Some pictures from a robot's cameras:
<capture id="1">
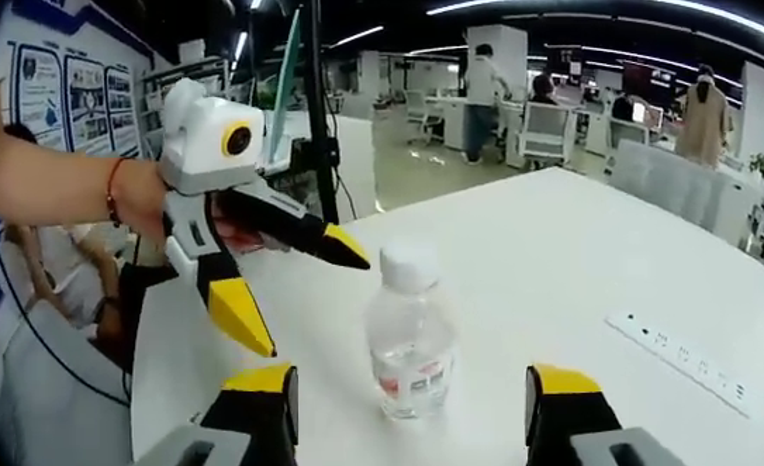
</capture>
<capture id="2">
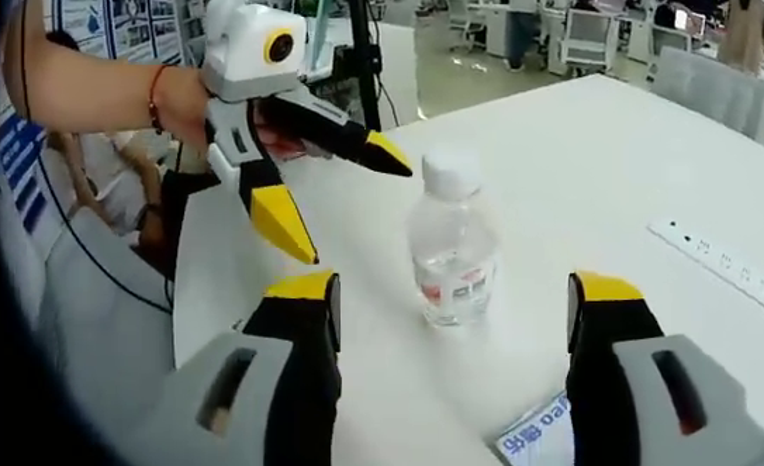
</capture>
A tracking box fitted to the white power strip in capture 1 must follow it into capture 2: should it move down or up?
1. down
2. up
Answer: 2. up
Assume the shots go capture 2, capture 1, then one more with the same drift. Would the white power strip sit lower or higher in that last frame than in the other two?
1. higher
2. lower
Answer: 2. lower
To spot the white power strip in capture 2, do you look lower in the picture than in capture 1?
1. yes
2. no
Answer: 2. no
